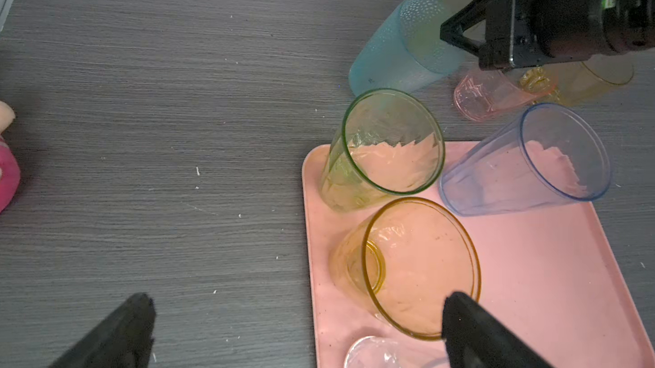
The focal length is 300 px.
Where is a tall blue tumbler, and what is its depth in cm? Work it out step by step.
Pixel: (406, 56)
Endpoints: (385, 19), (419, 88)
Span in pixels = √((419 − 385)² + (88 − 19)²) = 77 px
Physical span ≈ 8.0 cm
Distance from the camera = focal length × physical span / span in pixels = 300 × 8.0 / 77 = 31.2 cm
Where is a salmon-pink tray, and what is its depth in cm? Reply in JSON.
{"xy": [556, 292], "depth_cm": 35.1}
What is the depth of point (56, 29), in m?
0.39
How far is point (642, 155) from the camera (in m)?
0.46
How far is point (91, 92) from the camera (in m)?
0.36
